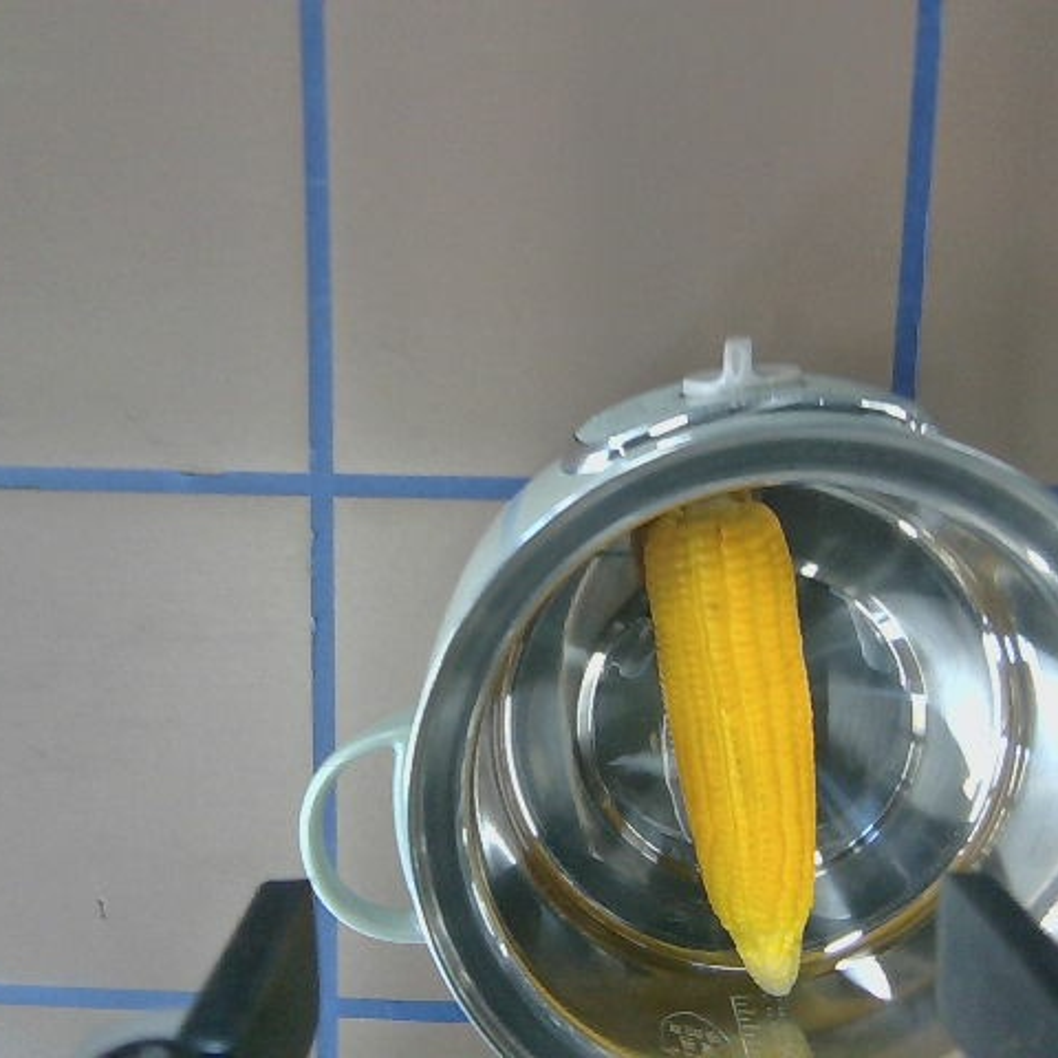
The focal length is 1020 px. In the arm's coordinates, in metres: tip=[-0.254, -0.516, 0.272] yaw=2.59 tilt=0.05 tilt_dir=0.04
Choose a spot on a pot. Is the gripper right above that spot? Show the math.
Pot: pixel (1010, 732)
Where the gripper would land: (596, 606)
Gap right in the image ≈ 0.149 m
Gap up in the image ≈ -0.044 m
Image right, in the arm's axes = (cos(yaw), sin(yaw)) = (cos(2.59), sin(2.59)) = (-0.852, 0.524)
Image up, in the arm's axes = (-sin(yaw), cos(yaw)) = (-0.524, -0.852)
Move = gap right × image right + gap up × image up = 0.149 × (-0.852, 0.524) + (-0.044) × (-0.524, -0.852) = (-0.104, 0.116) m
New position = tip + move = (-0.254, -0.516) + (-0.104, 0.116) = (-0.358, -0.400) m
Length of the move = √((-0.104)² + 0.116²) = 0.156 m
Lined up (within 0.02 m)? 0.156 ≥ 0.02, so no
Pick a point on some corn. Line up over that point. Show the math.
Corn: pixel (717, 556)
Where the gripper would land: (596, 606)
Gap right in the image ≈ 0.038 m
Gap up in the image ≈ 0.027 m
Image right, in the arm's axes = (cos(yaw), sin(yaw)) = (cos(2.59), sin(2.59)) = (-0.852, 0.524)
Image up, in the arm's axes = (-sin(yaw), cos(yaw)) = (-0.524, -0.852)
Move = gap right × image right + gap up × image up = 0.038 × (-0.852, 0.524) + 0.027 × (-0.524, -0.852) = (-0.047, -0.003) m
New position = tip + move = (-0.254, -0.516) + (-0.047, -0.003) = (-0.301, -0.519) m
Length of the move = √((-0.047)² + (-0.003)²) = 0.047 m
Already lined up (within 0.02 m)? 0.047 ≥ 0.02, so no
